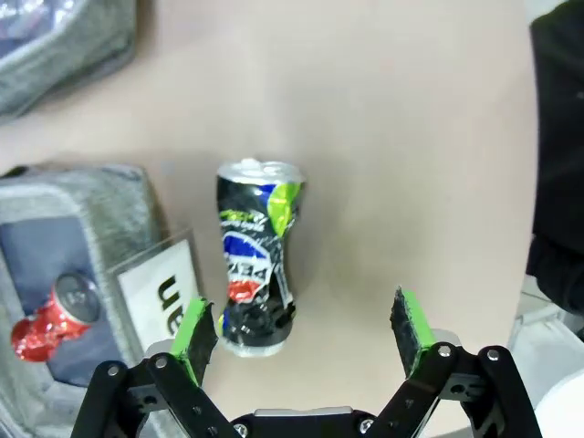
* **camera-to-red can located at (54, 316) distance:** 21.9 cm
* **camera-to-spot at (550, 75) distance:** 21.4 cm
* **camera-to-spot at (166, 277) distance:** 22.7 cm
* **camera-to-dark can located at (256, 261) distance:** 20.9 cm
* **camera-to-spot at (504, 164) distance:** 24.0 cm
* **camera-to-spot at (531, 35) distance:** 20.4 cm
